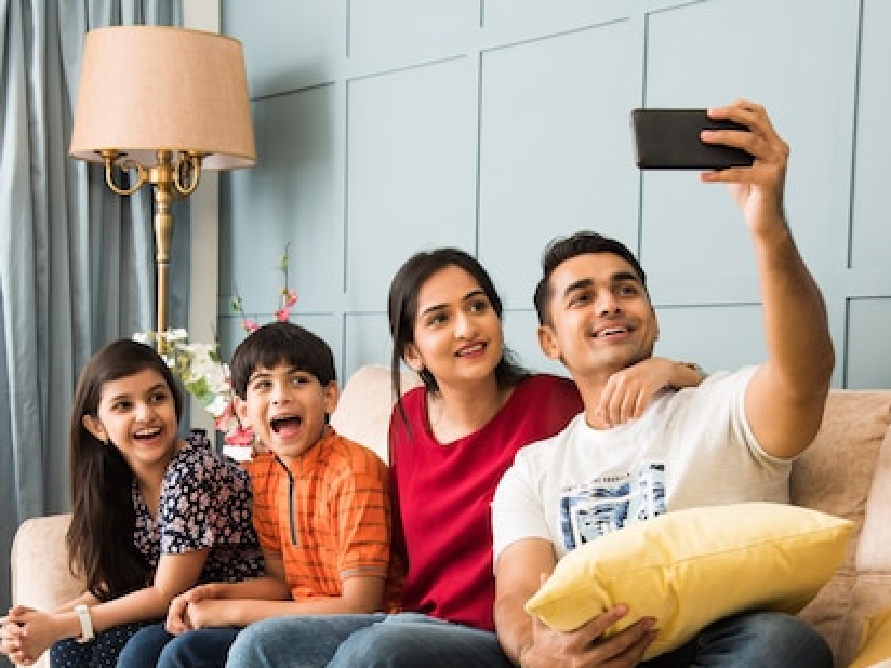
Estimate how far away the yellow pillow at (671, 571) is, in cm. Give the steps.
Edges: (541, 622), (855, 524)
Physical size ≈ 39.1 cm
Apparent size = sqrt((855 - 541)^2 + (622 - 524)^2) = 329 px
Focal length ≈ 1590 px
Distance from the camera = focal length * physical size / apparent size = 1590 * 39.1 / 329 = 189.0 cm
